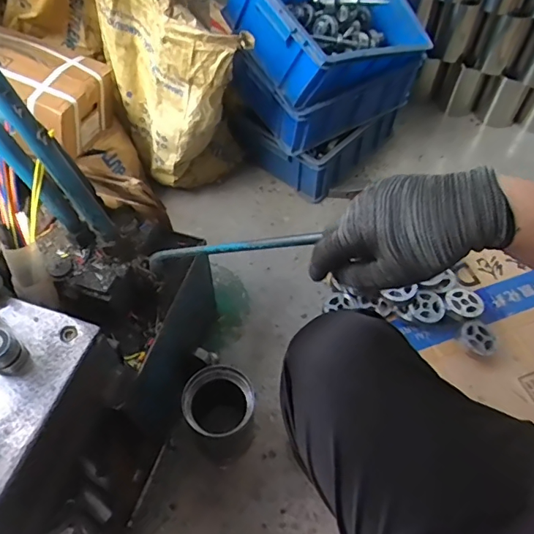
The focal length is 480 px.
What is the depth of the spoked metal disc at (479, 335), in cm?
100.2
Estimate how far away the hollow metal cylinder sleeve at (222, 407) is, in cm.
86.1
